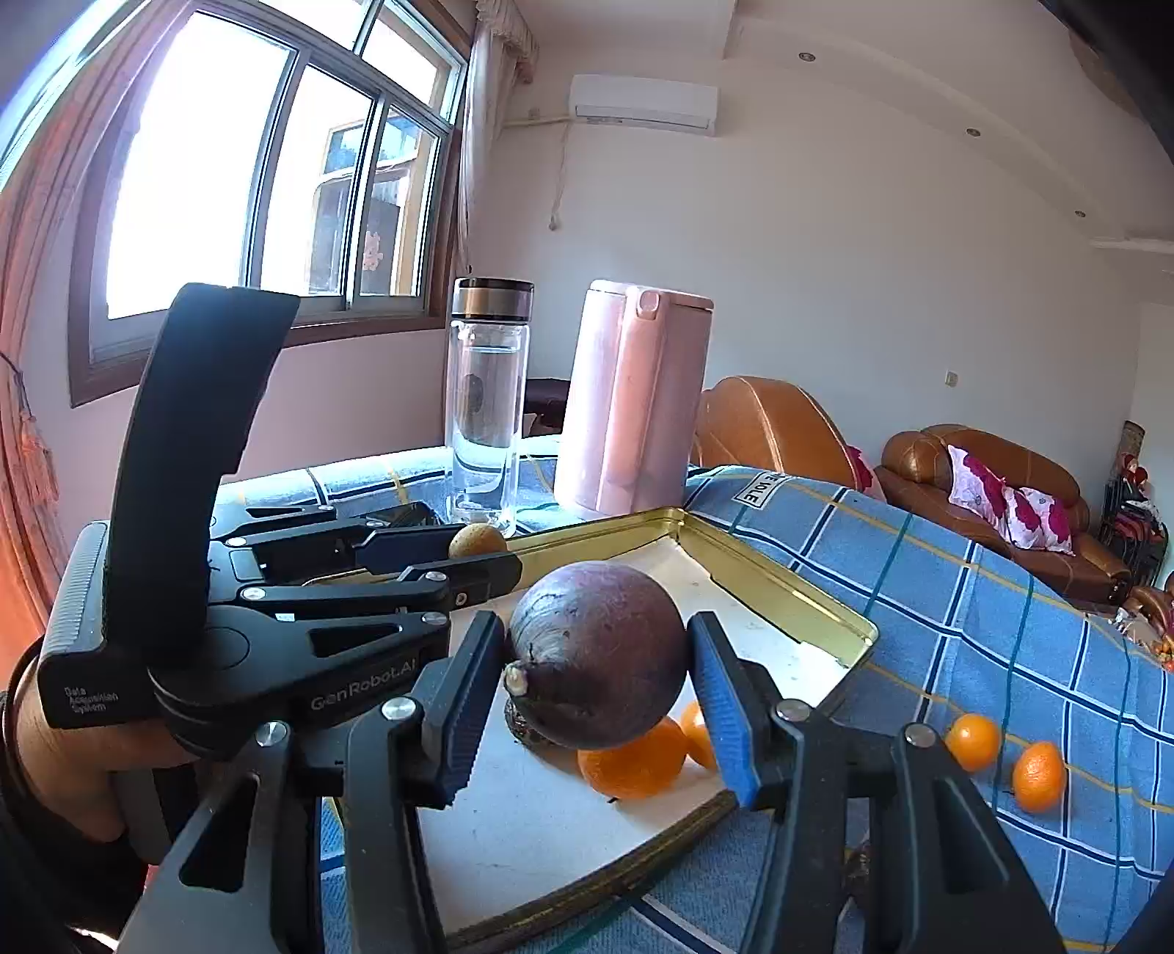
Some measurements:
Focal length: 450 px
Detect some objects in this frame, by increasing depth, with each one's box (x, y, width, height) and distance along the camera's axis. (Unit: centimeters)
1. round brown fruit: [503, 561, 187, 189]; 9.6 cm
2. small orange fruit: [577, 717, 112, 82]; 15.4 cm
3. small orange fruit: [681, 701, 36, 70]; 17.6 cm
4. round brown fruit: [448, 523, 60, 36]; 18.2 cm
5. clear glass bottle: [445, 277, 88, 259]; 31.5 cm
6. pink plastic pitcher: [555, 281, 158, 238]; 32.3 cm
7. brown leather sofa: [691, 376, 170, 114]; 126.3 cm
8. pink and white pillow: [847, 445, 40, 58]; 169.9 cm

